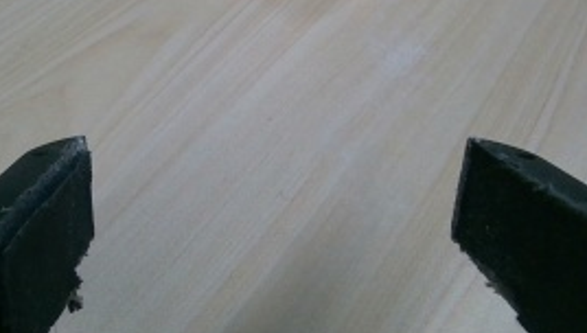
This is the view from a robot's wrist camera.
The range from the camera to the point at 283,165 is 19.5 cm.
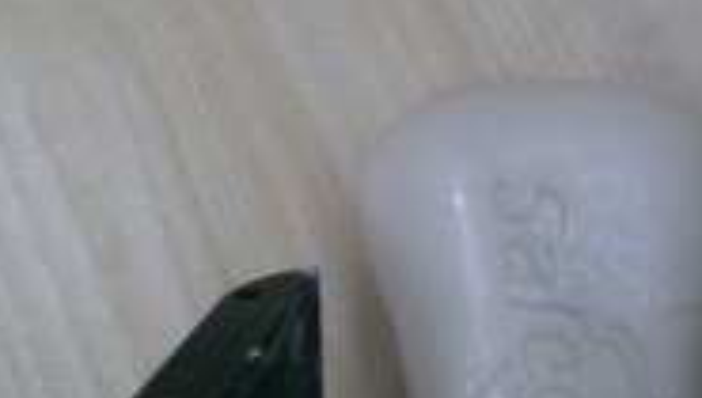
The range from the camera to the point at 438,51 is 13.8 cm.
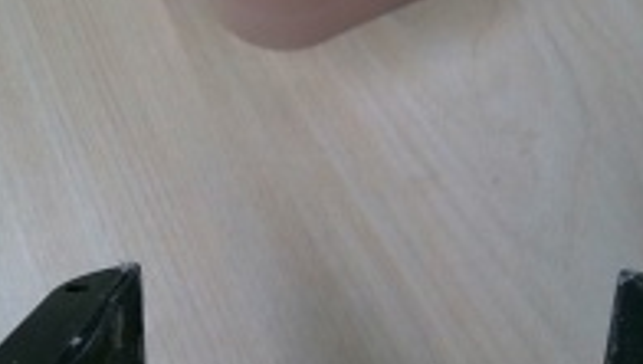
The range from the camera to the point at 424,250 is 16.2 cm.
